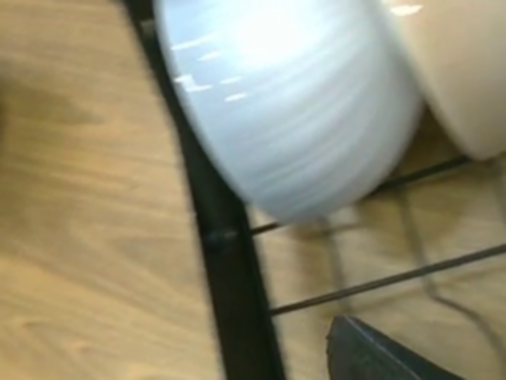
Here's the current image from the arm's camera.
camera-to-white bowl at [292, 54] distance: 0.218 m
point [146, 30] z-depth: 0.269 m
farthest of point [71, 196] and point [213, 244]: point [71, 196]
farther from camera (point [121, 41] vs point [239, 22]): point [121, 41]
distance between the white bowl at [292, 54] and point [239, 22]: 0.019 m
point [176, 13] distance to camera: 0.227 m
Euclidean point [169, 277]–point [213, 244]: 0.093 m
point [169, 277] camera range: 0.363 m
